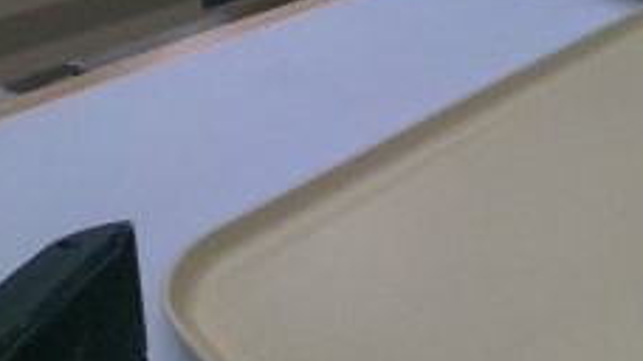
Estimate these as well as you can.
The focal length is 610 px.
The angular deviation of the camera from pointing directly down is 59°.
